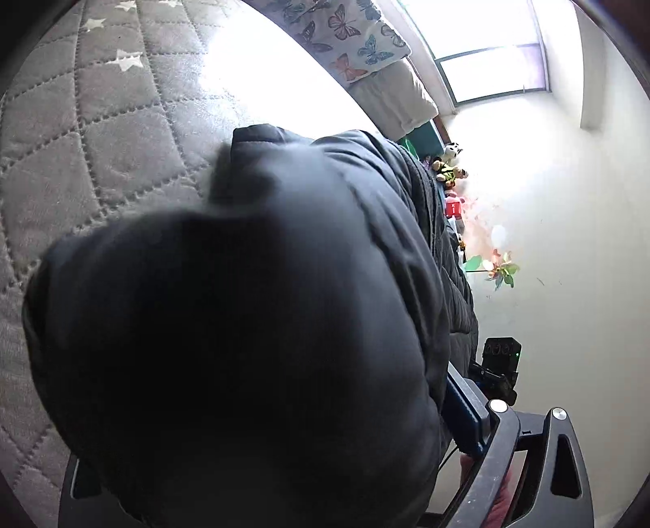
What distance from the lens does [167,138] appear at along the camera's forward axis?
0.119 metres

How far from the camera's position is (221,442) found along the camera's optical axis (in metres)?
0.071

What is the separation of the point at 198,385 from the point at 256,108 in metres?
0.230

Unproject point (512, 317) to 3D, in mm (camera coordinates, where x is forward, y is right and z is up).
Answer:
(2157, 2019, -389)

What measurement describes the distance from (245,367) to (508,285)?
301.9cm

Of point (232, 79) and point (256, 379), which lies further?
point (232, 79)

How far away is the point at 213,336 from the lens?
0.077 metres

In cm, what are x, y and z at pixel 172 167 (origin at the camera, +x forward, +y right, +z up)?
(12.2, -9.7, 7.2)

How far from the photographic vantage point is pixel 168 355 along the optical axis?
74mm

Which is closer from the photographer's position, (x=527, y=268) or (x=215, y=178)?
(x=215, y=178)

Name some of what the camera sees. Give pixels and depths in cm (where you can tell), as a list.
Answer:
- soft toys (449, 165)
- plain white bolster (396, 102)
- paper pinwheel (502, 272)
- red box (452, 208): 290.7 cm
- bright window (496, 49)
- grey quilted bedspread (102, 134)

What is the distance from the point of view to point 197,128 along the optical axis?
13.7 cm

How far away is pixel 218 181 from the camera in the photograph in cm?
14.6

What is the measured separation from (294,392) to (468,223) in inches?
132.83

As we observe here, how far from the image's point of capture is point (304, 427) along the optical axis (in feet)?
0.237

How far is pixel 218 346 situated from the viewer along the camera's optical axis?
0.251 ft

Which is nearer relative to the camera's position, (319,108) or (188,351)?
(188,351)
